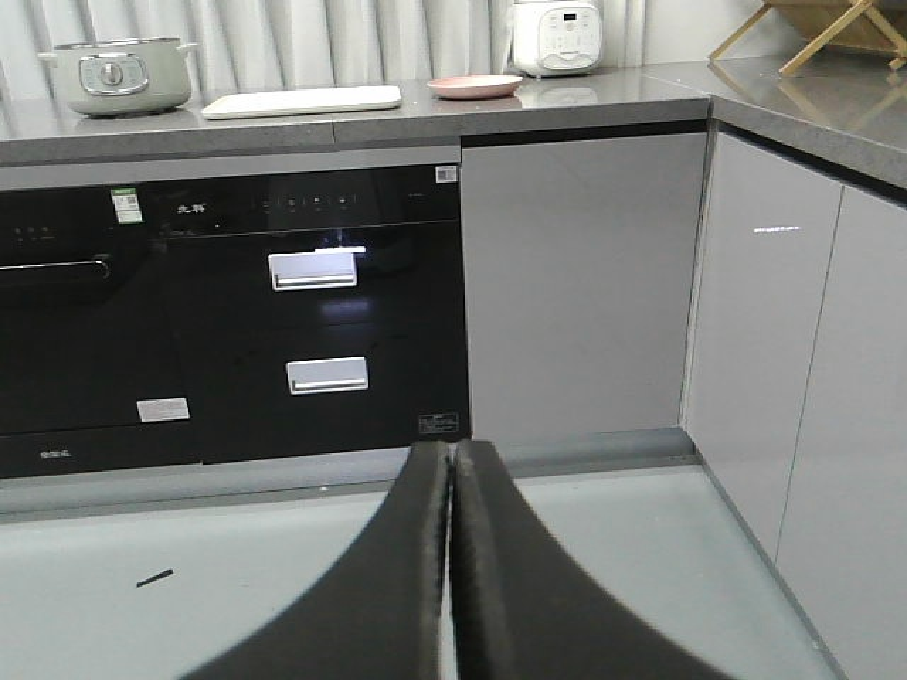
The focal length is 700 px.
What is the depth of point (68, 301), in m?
1.353
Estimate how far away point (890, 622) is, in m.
0.860
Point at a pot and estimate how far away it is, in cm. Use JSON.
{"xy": [133, 74], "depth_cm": 134.9}
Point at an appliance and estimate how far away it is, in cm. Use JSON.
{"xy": [556, 34], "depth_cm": 160.0}
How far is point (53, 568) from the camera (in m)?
1.417
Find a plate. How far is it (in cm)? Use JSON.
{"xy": [474, 84], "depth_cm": 146.1}
